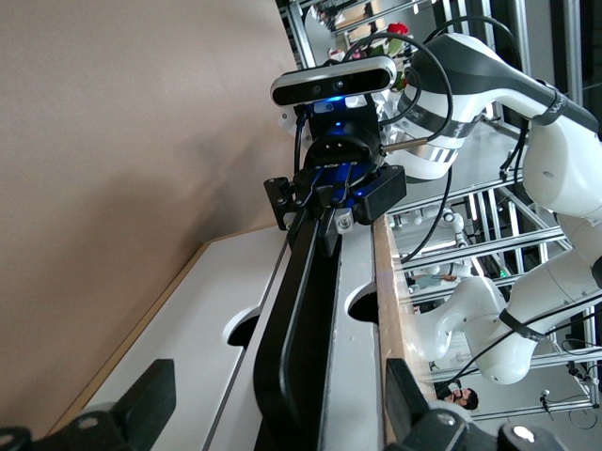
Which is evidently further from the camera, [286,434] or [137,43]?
[137,43]

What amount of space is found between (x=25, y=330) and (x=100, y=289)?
6.1 cm

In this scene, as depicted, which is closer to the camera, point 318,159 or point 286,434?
point 286,434

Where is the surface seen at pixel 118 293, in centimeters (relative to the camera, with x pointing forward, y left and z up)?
(29.1, 14.8, -5.1)

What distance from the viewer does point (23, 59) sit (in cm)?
26.0

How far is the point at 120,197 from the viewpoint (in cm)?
31.8

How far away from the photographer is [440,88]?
458 mm

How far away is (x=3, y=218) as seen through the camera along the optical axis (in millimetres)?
220

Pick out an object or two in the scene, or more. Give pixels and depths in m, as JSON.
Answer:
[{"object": "bar", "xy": [277, 348], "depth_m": 0.154}]

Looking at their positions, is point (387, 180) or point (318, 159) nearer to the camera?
point (387, 180)

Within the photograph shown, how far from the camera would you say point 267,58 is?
934mm

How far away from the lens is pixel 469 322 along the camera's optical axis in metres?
0.850

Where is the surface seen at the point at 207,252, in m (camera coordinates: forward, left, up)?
(0.400, 0.106, -0.025)

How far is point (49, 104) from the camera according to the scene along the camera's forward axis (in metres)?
0.271

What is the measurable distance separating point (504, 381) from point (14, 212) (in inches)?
36.37

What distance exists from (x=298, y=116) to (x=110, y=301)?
0.231m

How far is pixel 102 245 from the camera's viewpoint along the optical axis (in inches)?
11.34

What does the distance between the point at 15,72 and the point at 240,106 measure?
42.7 cm
